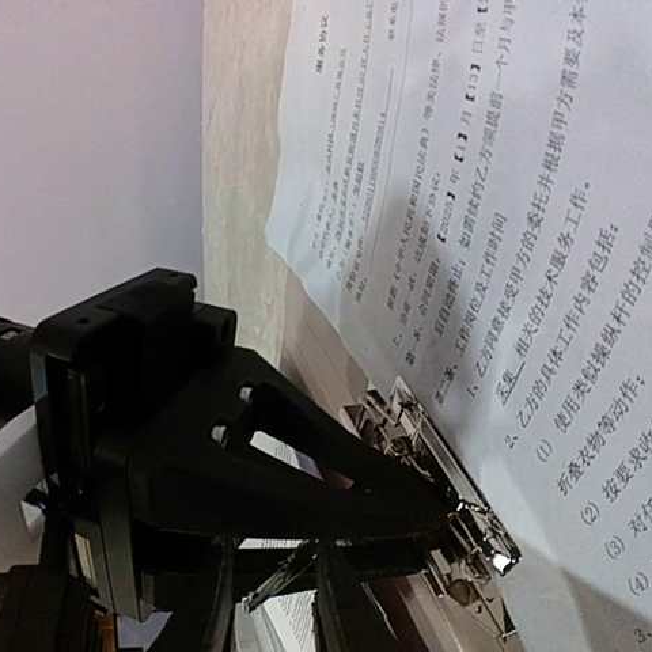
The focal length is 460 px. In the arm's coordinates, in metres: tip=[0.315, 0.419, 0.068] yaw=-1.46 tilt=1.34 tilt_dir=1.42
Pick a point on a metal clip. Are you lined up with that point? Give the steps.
Metal clip: at (474, 550)
Going straight down, the gripper lands at: (478, 511)
Gap right in the image ≈ 0.001 m
Gap up in the image ≈ -0.013 m
Image right, in the arm's axes = (cos(yaw), sin(yaw)) = (cos(-1.46), sin(-1.46)) = (0.111, -0.994)
Image up, in the arm's axes = (-sin(yaw), cos(yaw)) = (0.994, 0.111)
Move = gap right × image right + gap up × image up = 0.001 × (0.111, -0.994) + (-0.013) × (0.994, 0.111) = (-0.013, -0.002) m
Goal = tip + move = (0.315, 0.419) + (-0.013, -0.002) = (0.302, 0.417) m
Distance to move = √((-0.013)² + (-0.002)²) = 0.013 m
Lined up (within 0.02 m)? 0.013 < 0.02, so yes
